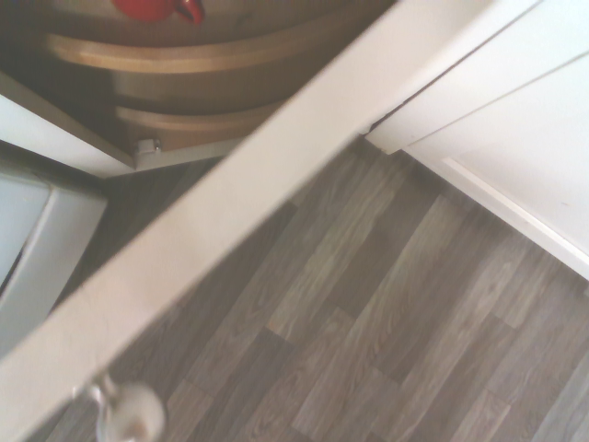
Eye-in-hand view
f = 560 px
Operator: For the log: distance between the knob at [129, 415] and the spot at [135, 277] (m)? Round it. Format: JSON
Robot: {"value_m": 0.06}
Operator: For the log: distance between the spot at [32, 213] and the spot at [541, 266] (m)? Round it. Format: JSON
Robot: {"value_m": 0.83}
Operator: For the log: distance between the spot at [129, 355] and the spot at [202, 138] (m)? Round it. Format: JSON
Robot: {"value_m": 0.38}
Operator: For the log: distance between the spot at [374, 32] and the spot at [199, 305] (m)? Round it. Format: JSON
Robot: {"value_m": 0.83}
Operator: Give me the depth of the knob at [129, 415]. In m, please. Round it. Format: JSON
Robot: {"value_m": 0.19}
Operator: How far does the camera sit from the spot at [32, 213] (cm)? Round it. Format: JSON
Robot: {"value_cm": 60}
